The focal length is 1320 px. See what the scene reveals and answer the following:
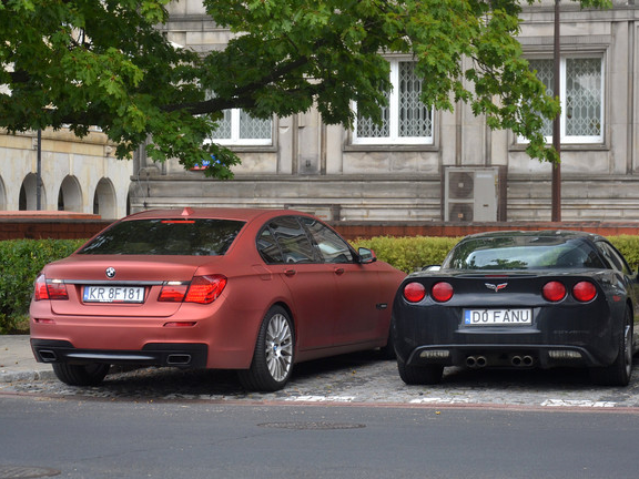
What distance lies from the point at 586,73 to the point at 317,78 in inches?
586

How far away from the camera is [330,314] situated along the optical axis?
11695 mm

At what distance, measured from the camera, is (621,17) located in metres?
29.9

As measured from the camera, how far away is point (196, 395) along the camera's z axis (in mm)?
10736

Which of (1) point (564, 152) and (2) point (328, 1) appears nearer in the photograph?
(2) point (328, 1)

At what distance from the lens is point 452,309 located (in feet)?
34.8

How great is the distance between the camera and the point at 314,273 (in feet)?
37.8

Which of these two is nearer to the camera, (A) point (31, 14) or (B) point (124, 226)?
(B) point (124, 226)

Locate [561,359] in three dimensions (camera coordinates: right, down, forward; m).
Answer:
(1.91, 0.95, 10.37)

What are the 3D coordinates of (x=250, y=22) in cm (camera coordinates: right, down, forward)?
(-84, -263, 1604)

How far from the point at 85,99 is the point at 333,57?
314 centimetres

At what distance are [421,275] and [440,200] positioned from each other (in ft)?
65.0

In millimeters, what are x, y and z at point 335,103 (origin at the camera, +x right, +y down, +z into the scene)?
(208, -1757, 17061)

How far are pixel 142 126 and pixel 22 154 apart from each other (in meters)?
46.1

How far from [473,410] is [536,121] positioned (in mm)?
7315

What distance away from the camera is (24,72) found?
52.6 feet

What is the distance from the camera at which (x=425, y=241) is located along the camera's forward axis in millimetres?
16114

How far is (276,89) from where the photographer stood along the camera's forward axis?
55.0 feet

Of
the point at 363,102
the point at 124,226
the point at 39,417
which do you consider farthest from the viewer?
the point at 363,102

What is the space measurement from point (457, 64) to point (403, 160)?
1550 centimetres

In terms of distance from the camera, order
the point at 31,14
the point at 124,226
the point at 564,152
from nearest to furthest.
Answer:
the point at 124,226 → the point at 31,14 → the point at 564,152

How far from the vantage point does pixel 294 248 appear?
37.7ft

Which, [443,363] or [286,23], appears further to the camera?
[286,23]
